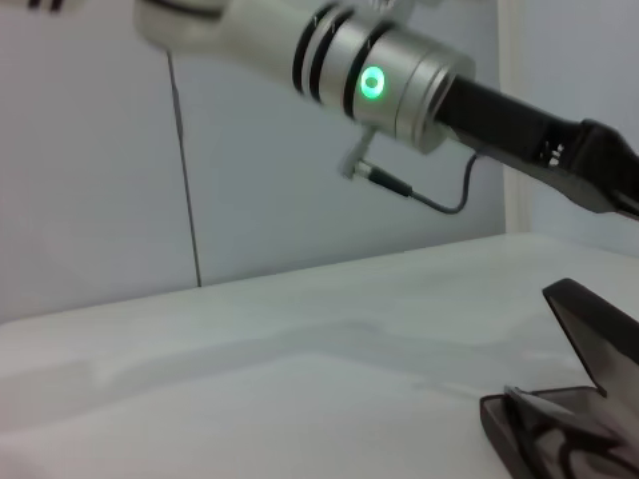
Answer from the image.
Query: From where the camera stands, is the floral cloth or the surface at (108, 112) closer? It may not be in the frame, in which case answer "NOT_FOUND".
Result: NOT_FOUND
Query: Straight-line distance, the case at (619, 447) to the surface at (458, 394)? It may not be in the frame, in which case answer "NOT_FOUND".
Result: 128 millimetres.
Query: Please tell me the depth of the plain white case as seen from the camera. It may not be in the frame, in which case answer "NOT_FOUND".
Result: NOT_FOUND
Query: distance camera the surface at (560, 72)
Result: 829 millimetres.
